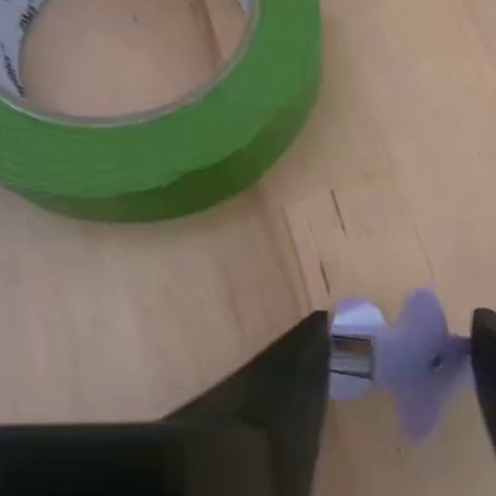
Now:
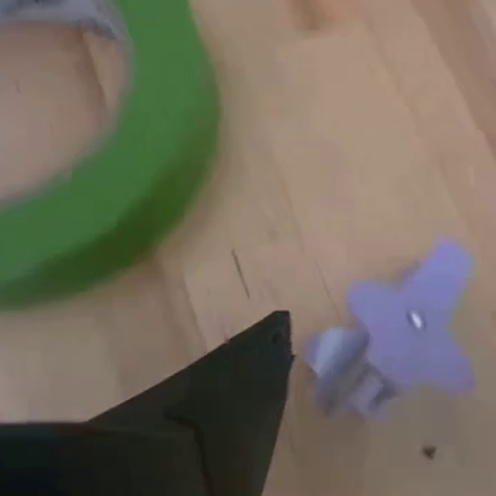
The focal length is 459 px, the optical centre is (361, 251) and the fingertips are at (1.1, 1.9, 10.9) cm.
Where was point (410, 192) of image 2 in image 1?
out of view
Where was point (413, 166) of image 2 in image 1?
out of view
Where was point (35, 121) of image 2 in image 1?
[152, 54]
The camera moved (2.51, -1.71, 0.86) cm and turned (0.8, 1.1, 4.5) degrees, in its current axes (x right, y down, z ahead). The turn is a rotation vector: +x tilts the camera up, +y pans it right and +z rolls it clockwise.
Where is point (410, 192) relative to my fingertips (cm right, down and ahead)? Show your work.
Same point in image 1: out of view, so can't triangulate
Depth ≈ 15.0 cm
Right of the camera = (x - centre x) * depth / focal length = (410 - 361) * 15.0 / 459 = 1.6 cm
Down from the camera = (y - centre y) * depth / focal length = (192 - 251) * 15.0 / 459 = -1.9 cm
Offset = (right, down, depth) - fingertips = (1.6, -1.9, 15.0) - (1.1, 1.9, 10.9) = (0.5, -3.8, 4.1) cm
Would the fingertips close on that exact spot? no
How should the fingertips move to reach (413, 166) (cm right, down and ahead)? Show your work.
Same point in image 1: out of view, so can't triangulate
Depth ≈ 15.3 cm
Right of the camera = (x - centre x) * depth / focal length = (413 - 361) * 15.3 / 459 = 1.7 cm
Down from the camera = (y - centre y) * depth / focal length = (166 - 251) * 15.3 / 459 = -2.8 cm
Offset = (right, down, depth) - fingertips = (1.7, -2.8, 15.3) - (1.1, 1.9, 10.9) = (0.6, -4.7, 4.4) cm
Would the fingertips close on that exact spot? no
